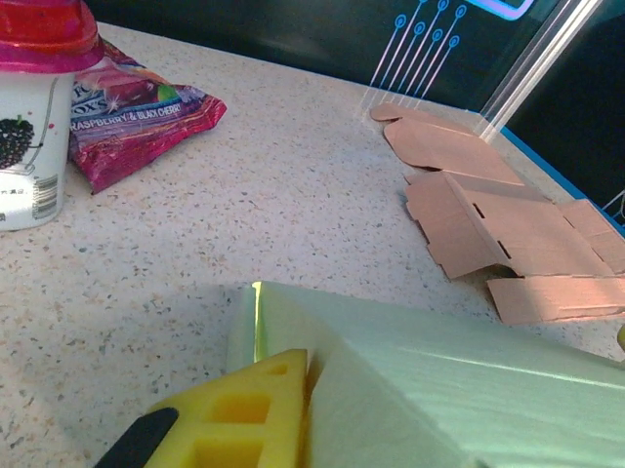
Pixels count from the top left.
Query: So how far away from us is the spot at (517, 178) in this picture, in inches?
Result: 18.6in.
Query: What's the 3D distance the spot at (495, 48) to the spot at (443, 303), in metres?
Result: 0.555m.
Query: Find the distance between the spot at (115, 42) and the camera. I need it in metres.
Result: 0.360m.
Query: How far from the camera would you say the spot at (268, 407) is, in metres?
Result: 0.069m.
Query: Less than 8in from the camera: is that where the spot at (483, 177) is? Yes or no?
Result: No.
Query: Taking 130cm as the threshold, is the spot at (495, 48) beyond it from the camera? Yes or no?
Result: No.
